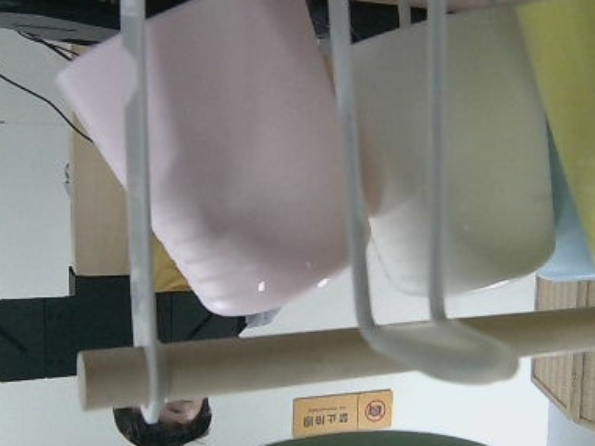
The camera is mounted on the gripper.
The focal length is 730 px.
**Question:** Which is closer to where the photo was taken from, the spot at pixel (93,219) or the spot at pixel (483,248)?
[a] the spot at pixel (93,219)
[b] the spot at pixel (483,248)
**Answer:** b

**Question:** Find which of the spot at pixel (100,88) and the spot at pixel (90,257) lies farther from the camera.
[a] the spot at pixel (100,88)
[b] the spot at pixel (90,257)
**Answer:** b

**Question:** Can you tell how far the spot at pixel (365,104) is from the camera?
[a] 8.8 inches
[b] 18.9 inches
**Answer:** a

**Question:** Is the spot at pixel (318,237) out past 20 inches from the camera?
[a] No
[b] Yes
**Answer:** a

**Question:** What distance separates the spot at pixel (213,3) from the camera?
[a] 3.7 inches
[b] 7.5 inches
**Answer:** b

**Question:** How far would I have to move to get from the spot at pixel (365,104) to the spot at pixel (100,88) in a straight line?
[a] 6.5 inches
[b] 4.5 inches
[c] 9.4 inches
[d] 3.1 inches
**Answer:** d

